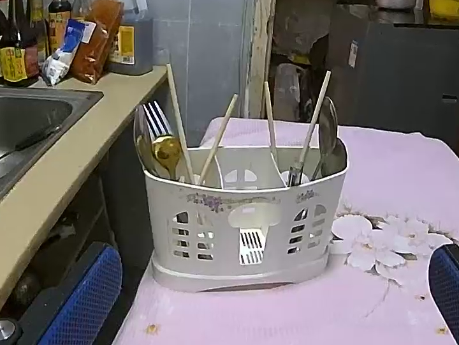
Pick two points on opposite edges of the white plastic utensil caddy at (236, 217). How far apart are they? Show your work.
Actual size ≈ 17.6 cm
Endpoints: (151, 224), (336, 209)
Size in the image = √((336 − 151)² + (224 − 209)²) = 186 px
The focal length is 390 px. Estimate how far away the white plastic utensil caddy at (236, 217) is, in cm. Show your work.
Distance from the camera = focal length × actual size ÷ size in the image = 390 × 17.6 ÷ 186 = 36.9 cm
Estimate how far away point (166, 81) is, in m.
1.00
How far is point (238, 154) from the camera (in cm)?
39.0
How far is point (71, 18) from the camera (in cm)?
87.3
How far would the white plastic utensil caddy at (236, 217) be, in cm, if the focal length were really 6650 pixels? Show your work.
Distance from the camera = focal length × actual size ÷ size in the image = 6650 × 17.6 ÷ 186 = 629.2 cm
